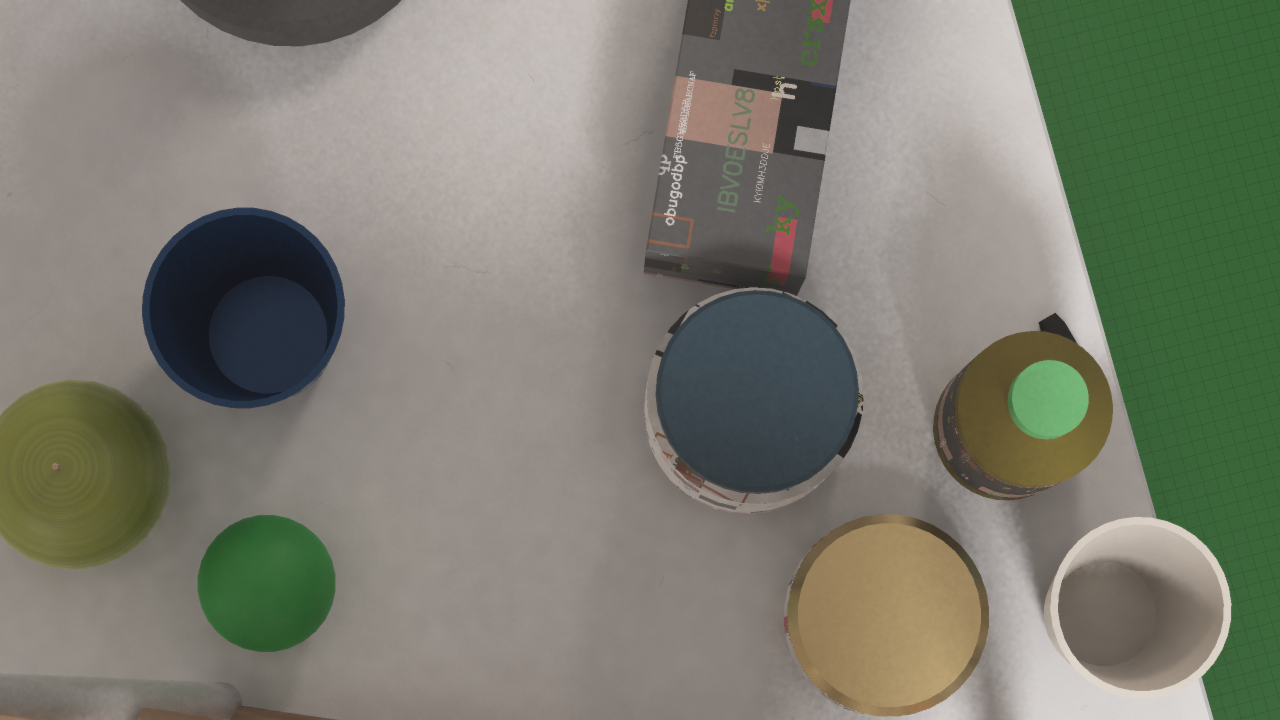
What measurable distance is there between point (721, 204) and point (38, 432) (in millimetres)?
295

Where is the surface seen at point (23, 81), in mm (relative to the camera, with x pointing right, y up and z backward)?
(-270, 122, -1335)

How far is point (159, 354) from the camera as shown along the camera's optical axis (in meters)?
1.227

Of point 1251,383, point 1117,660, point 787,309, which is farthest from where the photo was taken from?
point 1251,383

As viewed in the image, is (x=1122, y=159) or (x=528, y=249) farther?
(x=1122, y=159)

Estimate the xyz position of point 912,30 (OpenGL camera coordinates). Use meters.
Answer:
(0.120, 0.145, -1.343)

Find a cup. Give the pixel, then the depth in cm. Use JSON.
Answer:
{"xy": [1139, 608], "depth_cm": 131.2}

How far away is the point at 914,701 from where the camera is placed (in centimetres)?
127.6

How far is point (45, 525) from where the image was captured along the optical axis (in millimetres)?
1247

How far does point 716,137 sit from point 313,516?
0.789 feet

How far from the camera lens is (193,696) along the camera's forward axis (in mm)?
1154

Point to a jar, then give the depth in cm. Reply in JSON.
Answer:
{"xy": [752, 400], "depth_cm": 122.6}

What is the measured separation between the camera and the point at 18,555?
4.306ft

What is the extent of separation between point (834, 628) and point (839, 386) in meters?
0.114

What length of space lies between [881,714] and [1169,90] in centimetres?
79.2

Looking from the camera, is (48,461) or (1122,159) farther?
(1122,159)

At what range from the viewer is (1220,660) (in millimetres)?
1921

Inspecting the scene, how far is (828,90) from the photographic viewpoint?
49.93 inches

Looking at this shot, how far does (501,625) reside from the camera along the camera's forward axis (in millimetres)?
1312
